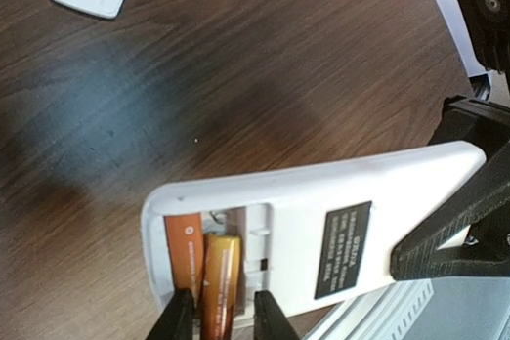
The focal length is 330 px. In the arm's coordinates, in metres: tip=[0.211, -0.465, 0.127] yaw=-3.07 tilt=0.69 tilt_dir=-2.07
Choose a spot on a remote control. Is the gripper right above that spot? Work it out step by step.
Remote control: pixel (338, 202)
Going straight down, the gripper lands at: (223, 304)
Error right in the image ≈ 0.026 m
Error up in the image ≈ 0.032 m
Image right, in the arm's axes = (cos(yaw), sin(yaw)) = (cos(-3.07), sin(-3.07)) = (-0.997, -0.072)
Image up, in the arm's axes = (-sin(yaw), cos(yaw)) = (0.072, -0.997)
Move = error right × image right + error up × image up = 0.026 × (-0.997, -0.072) + 0.032 × (0.072, -0.997) = (-0.024, -0.034) m
Target = tip + move = (0.211, -0.465) + (-0.024, -0.034) = (0.187, -0.499) m
Distance to move = √((-0.024)² + (-0.034)²) = 0.042 m
Lined up (within 0.02 m)? 0.042 ≥ 0.02, so no
